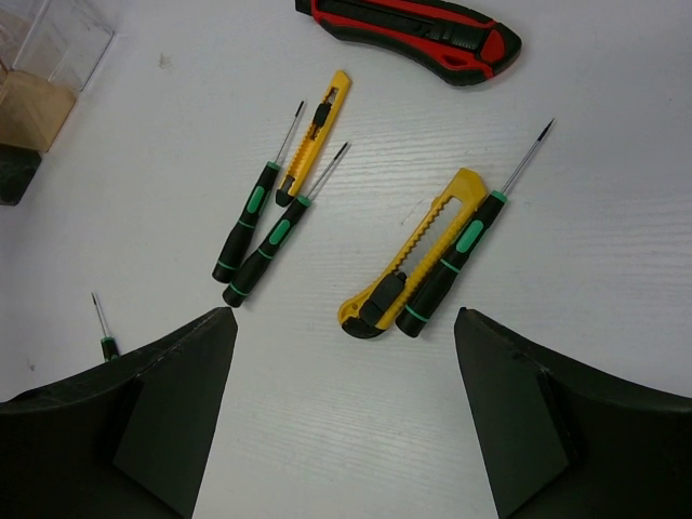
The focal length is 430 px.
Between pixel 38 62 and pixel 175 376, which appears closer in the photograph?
pixel 175 376

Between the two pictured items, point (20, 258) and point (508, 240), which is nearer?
point (508, 240)

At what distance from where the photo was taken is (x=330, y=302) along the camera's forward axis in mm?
293

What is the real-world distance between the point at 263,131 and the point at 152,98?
0.134m

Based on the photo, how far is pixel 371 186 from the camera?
11.05 inches

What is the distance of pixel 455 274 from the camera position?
24.5cm

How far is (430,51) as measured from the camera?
0.815ft

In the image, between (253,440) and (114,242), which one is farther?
(114,242)

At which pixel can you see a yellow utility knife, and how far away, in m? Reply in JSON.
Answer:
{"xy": [416, 254], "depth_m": 0.265}

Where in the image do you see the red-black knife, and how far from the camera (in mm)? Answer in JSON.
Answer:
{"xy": [411, 24], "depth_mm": 256}

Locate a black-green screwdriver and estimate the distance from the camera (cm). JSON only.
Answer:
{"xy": [460, 254], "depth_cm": 24.2}

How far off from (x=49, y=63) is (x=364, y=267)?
357 mm

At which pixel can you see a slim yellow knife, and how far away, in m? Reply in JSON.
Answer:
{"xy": [316, 130], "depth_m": 0.298}

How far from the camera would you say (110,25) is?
0.412m

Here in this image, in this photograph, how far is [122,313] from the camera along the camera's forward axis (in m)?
0.392

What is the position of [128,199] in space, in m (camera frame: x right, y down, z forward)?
(-0.199, -0.054, 0.393)

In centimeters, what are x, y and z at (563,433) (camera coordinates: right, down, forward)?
(3.8, 3.0, 7.3)

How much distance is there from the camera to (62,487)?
6.3cm

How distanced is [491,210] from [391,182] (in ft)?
0.220

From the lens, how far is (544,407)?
0.263ft

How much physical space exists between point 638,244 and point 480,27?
143 mm
